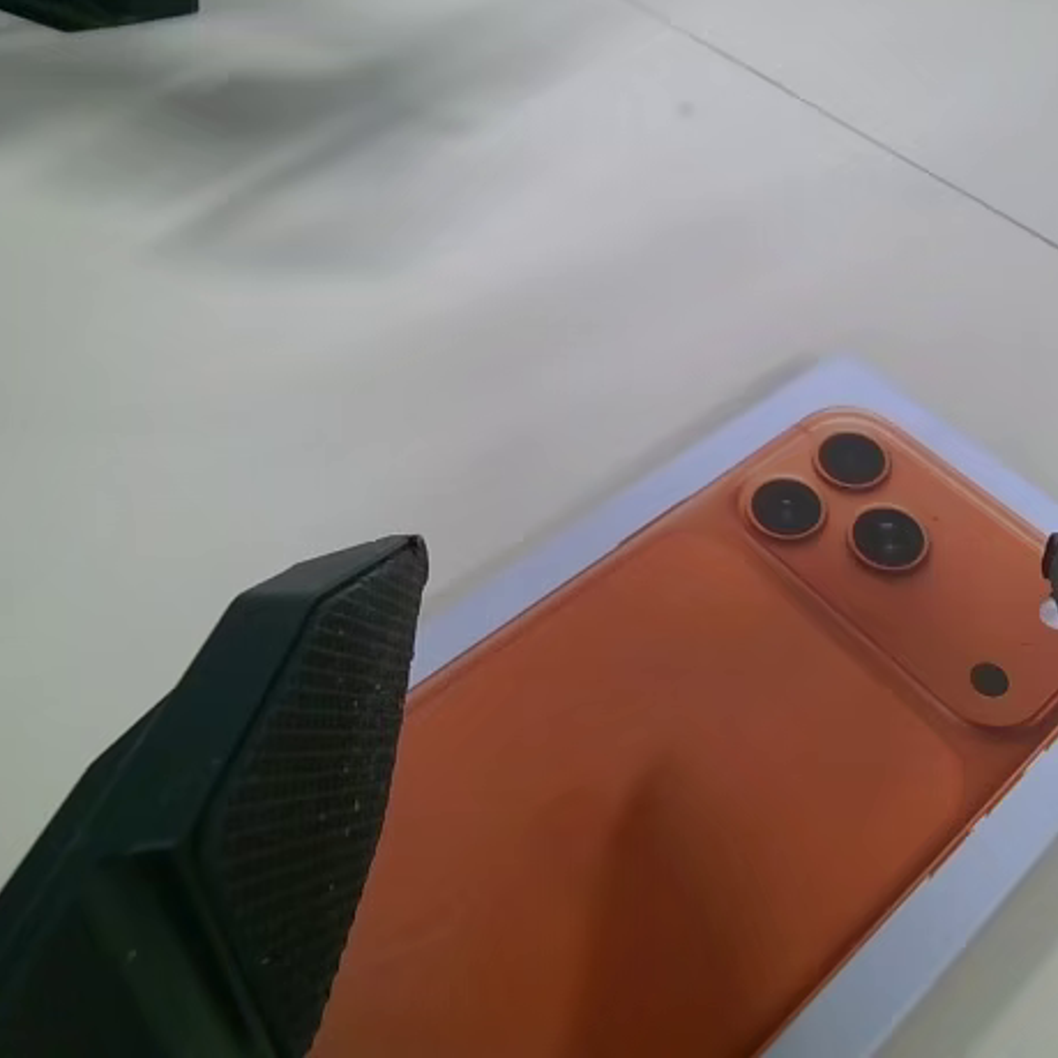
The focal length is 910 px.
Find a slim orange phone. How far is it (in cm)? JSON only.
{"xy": [683, 782], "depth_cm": 15.3}
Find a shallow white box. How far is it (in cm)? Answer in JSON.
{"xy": [858, 1010], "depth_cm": 13.7}
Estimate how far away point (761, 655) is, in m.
0.173
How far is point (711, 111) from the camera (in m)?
0.317
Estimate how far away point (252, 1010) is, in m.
0.062
